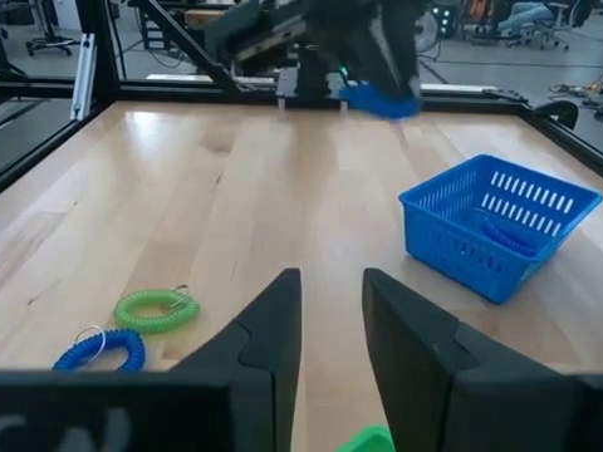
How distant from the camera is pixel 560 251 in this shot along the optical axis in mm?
397

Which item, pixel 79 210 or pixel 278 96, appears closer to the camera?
pixel 79 210

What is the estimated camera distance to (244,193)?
0.464 m

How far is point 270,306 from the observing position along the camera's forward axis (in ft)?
0.262

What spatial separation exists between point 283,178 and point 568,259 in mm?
308

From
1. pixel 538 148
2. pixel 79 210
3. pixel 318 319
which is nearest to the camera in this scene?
pixel 318 319

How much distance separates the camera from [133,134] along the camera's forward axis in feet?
1.995

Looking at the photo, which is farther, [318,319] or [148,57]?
[148,57]

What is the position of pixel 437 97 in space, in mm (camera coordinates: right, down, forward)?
(258, -245, 781)

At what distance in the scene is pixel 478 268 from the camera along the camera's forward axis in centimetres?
31.5

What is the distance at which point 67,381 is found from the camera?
0.034 m

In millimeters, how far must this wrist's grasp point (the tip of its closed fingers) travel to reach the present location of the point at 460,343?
46

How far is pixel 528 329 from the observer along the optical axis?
1.017 feet

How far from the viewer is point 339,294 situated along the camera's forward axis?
0.330m

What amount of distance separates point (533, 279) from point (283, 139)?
383mm

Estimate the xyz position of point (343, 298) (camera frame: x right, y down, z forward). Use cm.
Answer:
(3.3, 5.7, 32.6)

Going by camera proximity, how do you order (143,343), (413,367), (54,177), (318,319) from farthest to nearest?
1. (54,177)
2. (318,319)
3. (143,343)
4. (413,367)

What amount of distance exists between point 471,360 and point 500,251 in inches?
10.10

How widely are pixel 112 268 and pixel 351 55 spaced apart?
0.833 feet

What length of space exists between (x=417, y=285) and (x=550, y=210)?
15.6 cm

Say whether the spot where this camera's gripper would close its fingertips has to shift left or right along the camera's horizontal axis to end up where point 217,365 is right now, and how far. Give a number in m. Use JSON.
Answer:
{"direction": "left", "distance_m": 0.019}

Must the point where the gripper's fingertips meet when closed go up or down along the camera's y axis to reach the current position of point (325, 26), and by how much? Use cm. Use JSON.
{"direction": "up", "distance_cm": 13.7}

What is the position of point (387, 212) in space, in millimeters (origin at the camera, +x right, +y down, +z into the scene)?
(92, -14, 443)

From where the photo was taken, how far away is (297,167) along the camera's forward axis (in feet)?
1.738

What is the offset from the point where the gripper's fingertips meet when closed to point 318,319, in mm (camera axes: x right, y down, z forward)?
(6, 51, 196)

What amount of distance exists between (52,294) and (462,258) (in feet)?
1.056
